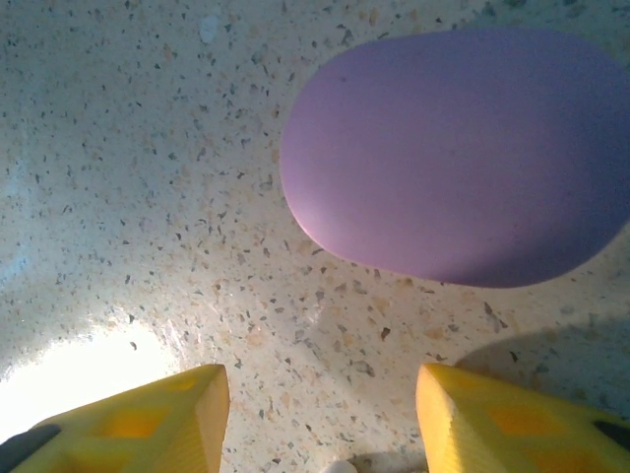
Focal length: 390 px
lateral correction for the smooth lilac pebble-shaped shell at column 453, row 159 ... 20 millimeters right
